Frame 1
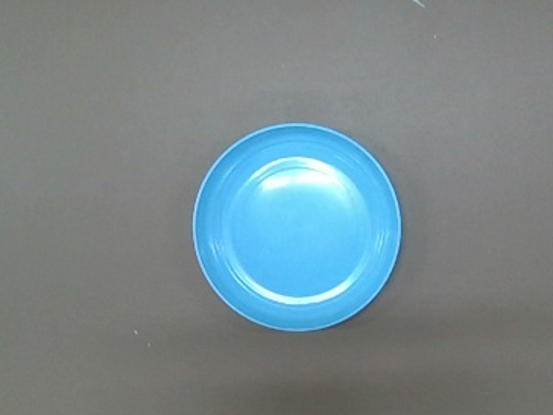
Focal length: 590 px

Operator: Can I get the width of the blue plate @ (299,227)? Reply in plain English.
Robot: The real width of the blue plate @ (299,227) is roughly 19.8 cm.
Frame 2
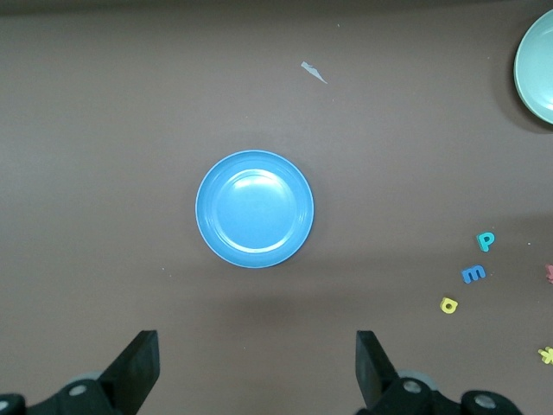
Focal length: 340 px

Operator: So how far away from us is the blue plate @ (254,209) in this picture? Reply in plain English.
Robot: The blue plate @ (254,209) sits 57.7 cm from the camera.
